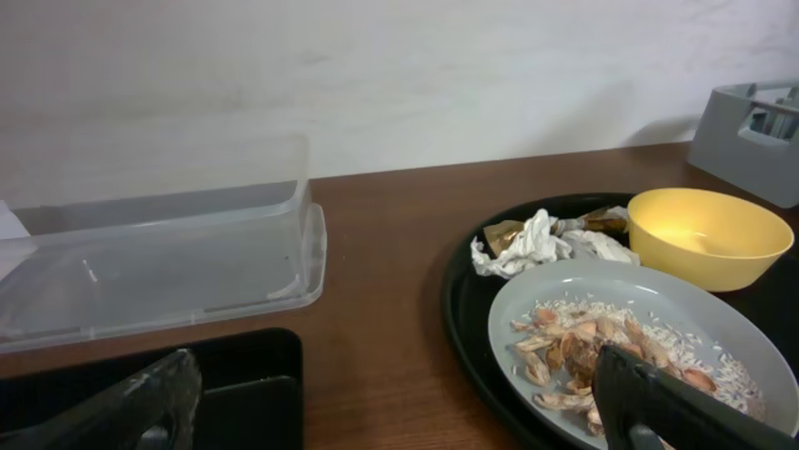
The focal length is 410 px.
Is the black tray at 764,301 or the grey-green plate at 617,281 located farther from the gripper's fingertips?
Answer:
the black tray
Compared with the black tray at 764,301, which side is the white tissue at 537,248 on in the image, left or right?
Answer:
left
